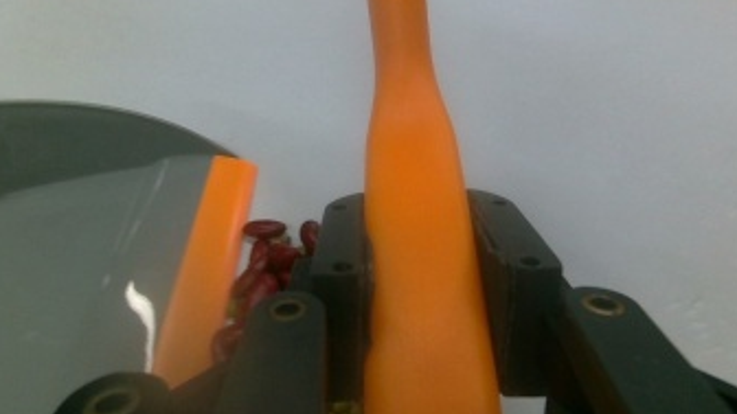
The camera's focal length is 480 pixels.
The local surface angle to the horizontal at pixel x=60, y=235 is 9°.
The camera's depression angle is 53°.
